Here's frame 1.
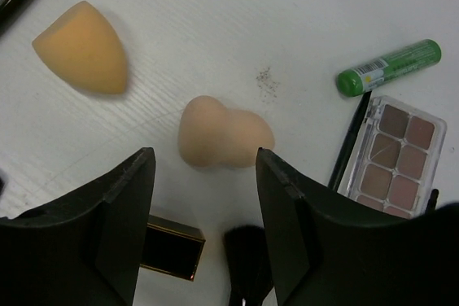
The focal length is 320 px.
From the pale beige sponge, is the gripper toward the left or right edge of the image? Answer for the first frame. right
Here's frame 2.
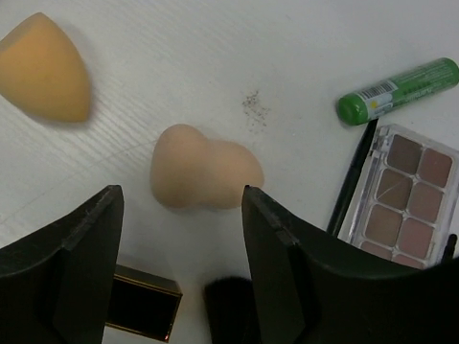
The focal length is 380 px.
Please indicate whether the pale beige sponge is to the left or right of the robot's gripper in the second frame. left
